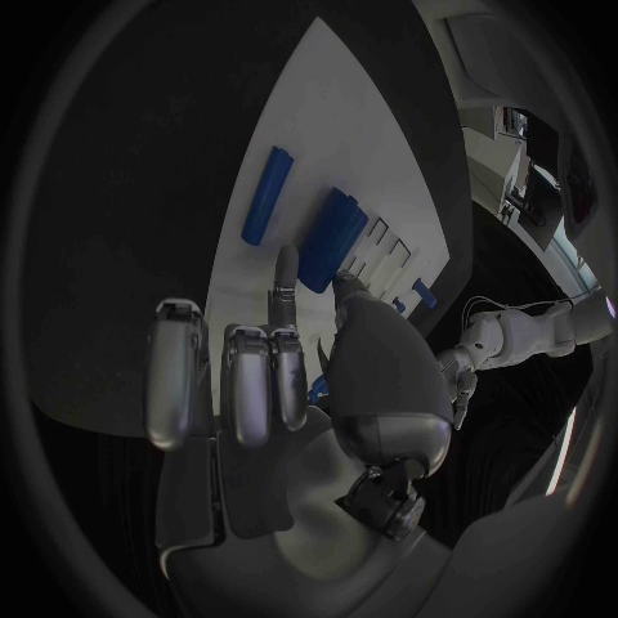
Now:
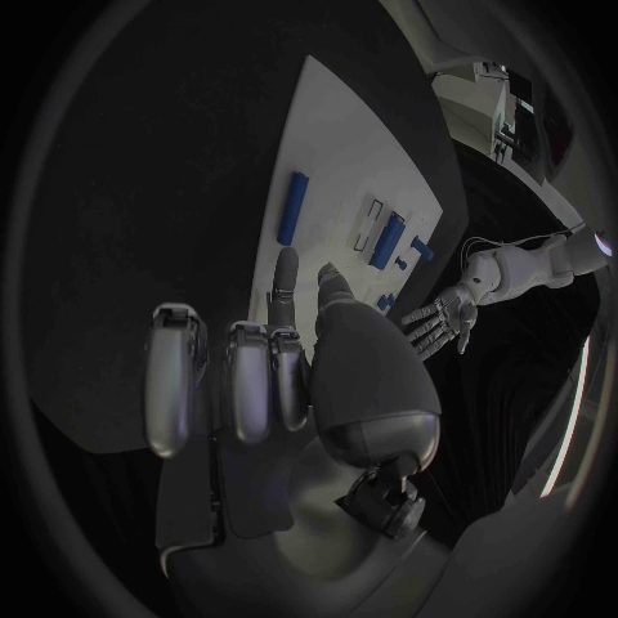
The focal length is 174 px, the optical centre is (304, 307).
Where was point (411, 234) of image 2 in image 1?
[414, 274]
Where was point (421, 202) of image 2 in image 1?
[430, 240]
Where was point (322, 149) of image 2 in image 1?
[319, 131]
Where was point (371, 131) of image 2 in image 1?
[385, 132]
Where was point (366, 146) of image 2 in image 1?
[376, 147]
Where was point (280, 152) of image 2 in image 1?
[261, 119]
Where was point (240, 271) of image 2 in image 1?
[195, 264]
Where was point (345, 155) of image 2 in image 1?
[349, 149]
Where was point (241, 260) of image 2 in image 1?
[197, 251]
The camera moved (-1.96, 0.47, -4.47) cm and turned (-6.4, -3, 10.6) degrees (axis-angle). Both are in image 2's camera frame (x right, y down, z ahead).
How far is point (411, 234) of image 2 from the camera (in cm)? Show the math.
In image 1: (414, 274)
Lens distortion: too large to triangulate
Estimated depth ~ 27.8 cm
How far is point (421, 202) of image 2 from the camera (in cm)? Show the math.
In image 1: (430, 240)
Lens distortion: too large to triangulate
Estimated depth ~ 24.6 cm
